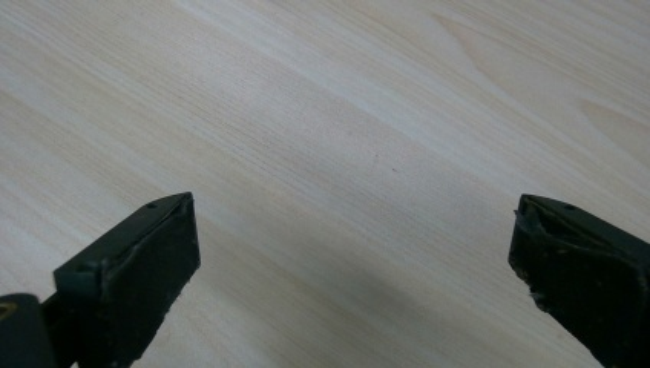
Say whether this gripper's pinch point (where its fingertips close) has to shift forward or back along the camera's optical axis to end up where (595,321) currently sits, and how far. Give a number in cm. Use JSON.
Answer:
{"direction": "back", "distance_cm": 4.7}

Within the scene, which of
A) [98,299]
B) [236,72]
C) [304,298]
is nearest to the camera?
[98,299]

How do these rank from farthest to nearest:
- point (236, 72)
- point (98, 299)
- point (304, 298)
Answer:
1. point (236, 72)
2. point (304, 298)
3. point (98, 299)

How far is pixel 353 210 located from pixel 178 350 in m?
0.09

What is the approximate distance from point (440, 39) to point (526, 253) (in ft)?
0.42

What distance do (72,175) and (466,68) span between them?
0.19 meters

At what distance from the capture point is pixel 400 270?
0.463ft

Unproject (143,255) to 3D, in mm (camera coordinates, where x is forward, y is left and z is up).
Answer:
(67, 37, -14)

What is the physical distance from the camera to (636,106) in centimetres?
16.4

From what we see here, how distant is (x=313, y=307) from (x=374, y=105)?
0.10 m

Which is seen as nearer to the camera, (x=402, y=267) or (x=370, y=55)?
(x=402, y=267)

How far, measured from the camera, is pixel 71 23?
0.533ft

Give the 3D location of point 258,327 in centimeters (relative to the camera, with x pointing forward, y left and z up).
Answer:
(13.3, 2.6, -5.8)

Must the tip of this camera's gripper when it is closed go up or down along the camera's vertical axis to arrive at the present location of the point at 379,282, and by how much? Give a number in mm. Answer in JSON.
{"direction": "down", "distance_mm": 35}

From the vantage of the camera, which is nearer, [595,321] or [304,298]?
[595,321]

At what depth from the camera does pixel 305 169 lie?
15.0cm

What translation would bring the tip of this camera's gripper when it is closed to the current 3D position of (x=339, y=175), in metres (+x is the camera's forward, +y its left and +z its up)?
(0.038, 0.002, 0.010)

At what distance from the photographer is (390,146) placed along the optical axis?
0.15m

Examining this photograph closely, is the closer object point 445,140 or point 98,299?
point 98,299

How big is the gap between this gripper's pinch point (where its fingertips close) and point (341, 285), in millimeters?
44

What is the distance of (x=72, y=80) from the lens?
0.15 m

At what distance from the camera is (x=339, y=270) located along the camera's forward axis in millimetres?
140

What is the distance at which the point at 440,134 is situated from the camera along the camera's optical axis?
15.7 cm

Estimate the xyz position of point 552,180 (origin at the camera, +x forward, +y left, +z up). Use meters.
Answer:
(0.154, -0.106, 0.002)

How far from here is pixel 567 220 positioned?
72mm

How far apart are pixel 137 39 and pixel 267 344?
15.4 centimetres
